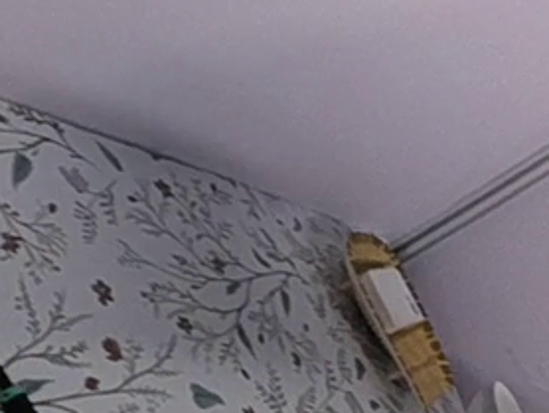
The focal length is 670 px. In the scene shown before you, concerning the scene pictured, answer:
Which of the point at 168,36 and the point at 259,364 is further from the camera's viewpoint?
the point at 259,364

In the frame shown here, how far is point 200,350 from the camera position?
1.507 ft

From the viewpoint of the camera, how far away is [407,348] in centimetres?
75.2

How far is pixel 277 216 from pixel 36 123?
30.5cm

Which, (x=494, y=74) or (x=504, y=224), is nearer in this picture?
(x=494, y=74)

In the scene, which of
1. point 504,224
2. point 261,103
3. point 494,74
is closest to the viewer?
point 261,103

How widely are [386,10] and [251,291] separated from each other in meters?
0.25

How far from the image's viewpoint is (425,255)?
99.8 centimetres

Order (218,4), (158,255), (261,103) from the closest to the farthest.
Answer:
1. (218,4)
2. (158,255)
3. (261,103)

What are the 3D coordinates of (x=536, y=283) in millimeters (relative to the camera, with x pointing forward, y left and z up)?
(904, -372, -106)

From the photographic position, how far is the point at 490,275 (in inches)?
37.08

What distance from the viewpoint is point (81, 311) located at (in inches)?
15.19

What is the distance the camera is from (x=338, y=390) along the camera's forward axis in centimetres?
59.2

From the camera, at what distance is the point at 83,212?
436 mm

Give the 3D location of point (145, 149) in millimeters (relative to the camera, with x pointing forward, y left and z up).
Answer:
(546, 106, 47)

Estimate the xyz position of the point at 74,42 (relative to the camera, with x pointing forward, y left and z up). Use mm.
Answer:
(414, 128, 107)

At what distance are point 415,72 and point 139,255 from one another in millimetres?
309

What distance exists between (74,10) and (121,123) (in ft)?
0.44

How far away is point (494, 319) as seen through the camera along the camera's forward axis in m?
0.93

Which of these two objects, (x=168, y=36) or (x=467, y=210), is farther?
(x=467, y=210)

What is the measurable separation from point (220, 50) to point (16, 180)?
0.17 metres

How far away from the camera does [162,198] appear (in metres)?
0.53

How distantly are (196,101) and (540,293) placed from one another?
61.3 cm
